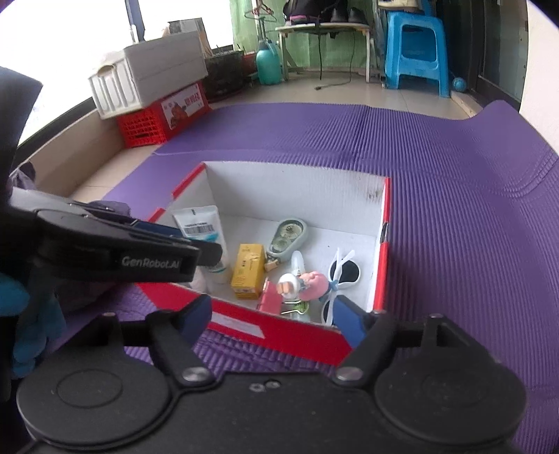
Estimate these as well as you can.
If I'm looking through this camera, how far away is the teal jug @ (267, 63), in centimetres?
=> I'd say 118.1 cm.
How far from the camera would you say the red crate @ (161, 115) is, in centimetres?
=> Estimated at 77.1 cm.
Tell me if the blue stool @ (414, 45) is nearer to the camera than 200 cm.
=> yep
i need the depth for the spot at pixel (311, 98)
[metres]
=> The spot at pixel (311, 98) sits about 0.957 m away.
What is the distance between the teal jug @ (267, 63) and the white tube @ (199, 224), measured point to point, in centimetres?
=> Somewhere around 129.5 cm.
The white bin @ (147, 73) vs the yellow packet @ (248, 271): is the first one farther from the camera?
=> yep
